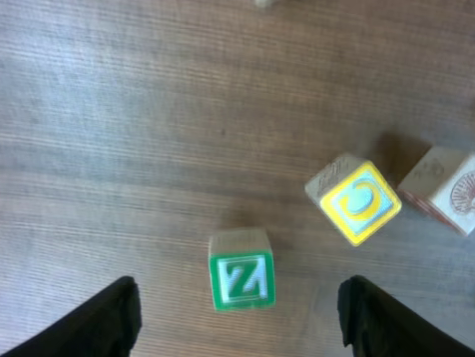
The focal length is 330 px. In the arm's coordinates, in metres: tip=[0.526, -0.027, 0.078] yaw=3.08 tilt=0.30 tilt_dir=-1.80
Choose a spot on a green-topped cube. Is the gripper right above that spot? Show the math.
Green-topped cube: at (240, 256)
Where the gripper would land: (235, 214)
Error right in the image: about 0.002 m
Error up in the image: about -0.011 m
Image right, in the arm's axes = (cos(yaw), sin(yaw)) = (cos(3.08), sin(3.08)) = (-0.998, 0.062)
Image up, in the arm's axes = (-sin(yaw), cos(yaw)) = (-0.062, -0.998)
Move = error right * image right + error up * image up = 0.002 * (-0.998, 0.062) + (-0.011) * (-0.062, -0.998) = (-0.001, 0.011) m
Target = tip + move = (0.526, -0.027) + (-0.001, 0.011) = (0.525, -0.016) m
Length of the move = sqrt((-0.001)^2 + 0.011^2) = 0.011 m
Lined up (within 0.02 m)? 0.011 < 0.02, so yes
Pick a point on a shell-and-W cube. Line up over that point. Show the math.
Shell-and-W cube: at (454, 186)
Where the gripper would land: (235, 214)
Error right in the image: about 0.102 m
Error up in the image: about 0.021 m
Image right, in the arm's axes = (cos(yaw), sin(yaw)) = (cos(3.08), sin(3.08)) = (-0.998, 0.062)
Image up, in the arm's axes = (-sin(yaw), cos(yaw)) = (-0.062, -0.998)
Move = error right * image right + error up * image up = 0.102 * (-0.998, 0.062) + 0.021 * (-0.062, -0.998) = (-0.103, -0.015) m
Target = tip + move = (0.526, -0.027) + (-0.103, -0.015) = (0.423, -0.042) m
Length of the move = sqrt((-0.103)^2 + (-0.015)^2) = 0.104 m
Already lined up (within 0.02 m)? 0.104 >= 0.02, so no
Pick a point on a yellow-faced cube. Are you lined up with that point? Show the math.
Yellow-faced cube: at (354, 196)
Where the gripper would land: (235, 214)
Error right in the image: about 0.053 m
Error up in the image: about 0.017 m
Image right, in the arm's axes = (cos(yaw), sin(yaw)) = (cos(3.08), sin(3.08)) = (-0.998, 0.062)
Image up, in the arm's axes = (-sin(yaw), cos(yaw)) = (-0.062, -0.998)
Move = error right * image right + error up * image up = 0.053 * (-0.998, 0.062) + 0.017 * (-0.062, -0.998) = (-0.054, -0.014) m
Target = tip + move = (0.526, -0.027) + (-0.054, -0.014) = (0.472, -0.041) m
Length of the move = sqrt((-0.054)^2 + (-0.014)^2) = 0.056 m
Lined up (within 0.02 m)? 0.056 >= 0.02, so no
